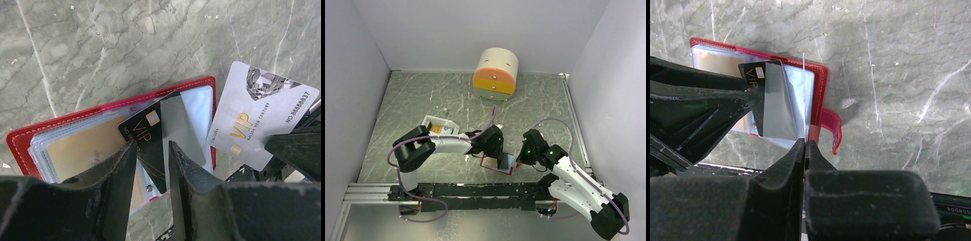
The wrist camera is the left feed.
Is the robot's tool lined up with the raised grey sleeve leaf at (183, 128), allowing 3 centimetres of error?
Yes
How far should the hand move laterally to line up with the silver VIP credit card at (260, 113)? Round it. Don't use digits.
Right seven centimetres
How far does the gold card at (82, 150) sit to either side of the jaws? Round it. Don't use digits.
Left five centimetres
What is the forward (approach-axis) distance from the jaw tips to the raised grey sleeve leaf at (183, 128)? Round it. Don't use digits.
Two centimetres
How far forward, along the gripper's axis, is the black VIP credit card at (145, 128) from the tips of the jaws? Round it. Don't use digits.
One centimetre
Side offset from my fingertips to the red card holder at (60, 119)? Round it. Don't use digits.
Left seven centimetres
